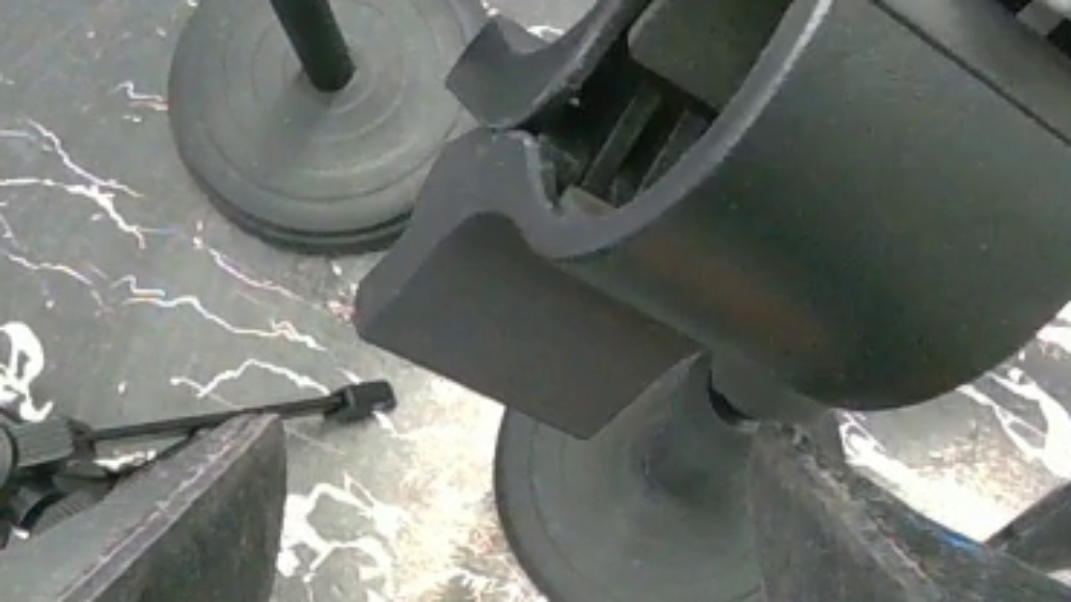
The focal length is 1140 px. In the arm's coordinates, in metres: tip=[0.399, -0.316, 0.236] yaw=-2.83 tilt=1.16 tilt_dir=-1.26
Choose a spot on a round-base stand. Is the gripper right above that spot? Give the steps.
Round-base stand: at (308, 169)
Going straight down, the gripper lands at: (524, 559)
Error right in the picture: about -0.071 m
Error up in the picture: about 0.123 m
Picture right, in the arm's axes = (cos(yaw), sin(yaw)) = (cos(-2.83), sin(-2.83)) = (-0.952, -0.307)
Picture up, in the arm's axes = (-sin(yaw), cos(yaw)) = (0.307, -0.952)
Move = error right * picture right + error up * picture up = -0.071 * (-0.952, -0.307) + 0.123 * (0.307, -0.952) = (0.105, -0.095) m
Goal = tip + move = (0.399, -0.316) + (0.105, -0.095) = (0.504, -0.411) m
Distance to move = sqrt(0.105^2 + (-0.095)^2) = 0.142 m
Lined up (within 0.02 m)? 0.142 >= 0.02, so no
